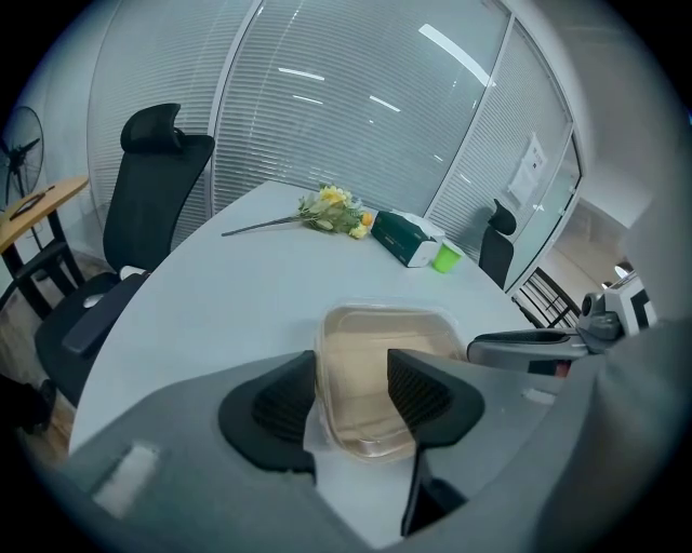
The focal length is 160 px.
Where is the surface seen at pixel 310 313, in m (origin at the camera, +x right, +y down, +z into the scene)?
(-0.042, 0.046, 0.186)

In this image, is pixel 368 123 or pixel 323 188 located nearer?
pixel 323 188

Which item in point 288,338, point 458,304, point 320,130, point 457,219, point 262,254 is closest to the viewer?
point 288,338

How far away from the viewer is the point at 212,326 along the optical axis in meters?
0.128

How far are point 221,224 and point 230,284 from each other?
0.164m

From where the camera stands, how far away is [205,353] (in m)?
0.108

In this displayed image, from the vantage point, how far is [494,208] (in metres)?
0.844

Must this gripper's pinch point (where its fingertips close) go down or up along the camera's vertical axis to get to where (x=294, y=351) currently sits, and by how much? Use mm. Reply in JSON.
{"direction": "down", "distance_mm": 21}

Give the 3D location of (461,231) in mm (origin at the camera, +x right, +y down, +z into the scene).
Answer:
(743, -279, 923)

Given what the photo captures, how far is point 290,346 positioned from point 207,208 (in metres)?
0.869

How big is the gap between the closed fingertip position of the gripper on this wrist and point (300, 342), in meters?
0.071

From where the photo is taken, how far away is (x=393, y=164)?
0.642 meters

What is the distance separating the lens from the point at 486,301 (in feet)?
1.293

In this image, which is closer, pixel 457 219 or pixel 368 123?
pixel 368 123

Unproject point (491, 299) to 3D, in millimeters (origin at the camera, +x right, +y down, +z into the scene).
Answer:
(462, 81, 421)

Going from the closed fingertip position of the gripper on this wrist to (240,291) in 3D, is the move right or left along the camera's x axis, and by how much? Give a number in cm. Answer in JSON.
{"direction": "left", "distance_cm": 13.2}

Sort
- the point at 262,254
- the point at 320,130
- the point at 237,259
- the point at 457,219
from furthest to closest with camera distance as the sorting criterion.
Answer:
the point at 457,219
the point at 320,130
the point at 262,254
the point at 237,259

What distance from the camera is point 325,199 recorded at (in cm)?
33.6

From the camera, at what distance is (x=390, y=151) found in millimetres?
604

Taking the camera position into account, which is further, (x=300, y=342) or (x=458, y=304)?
(x=458, y=304)

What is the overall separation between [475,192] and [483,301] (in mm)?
766

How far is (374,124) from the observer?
0.526 meters

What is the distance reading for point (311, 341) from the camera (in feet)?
0.521

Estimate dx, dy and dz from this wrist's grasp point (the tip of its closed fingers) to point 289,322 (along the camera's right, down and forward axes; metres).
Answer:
(-0.070, -0.002, 0.057)

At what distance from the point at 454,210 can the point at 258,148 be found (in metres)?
1.040

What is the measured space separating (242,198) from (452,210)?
1.011 m

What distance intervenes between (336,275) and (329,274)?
1.2 centimetres
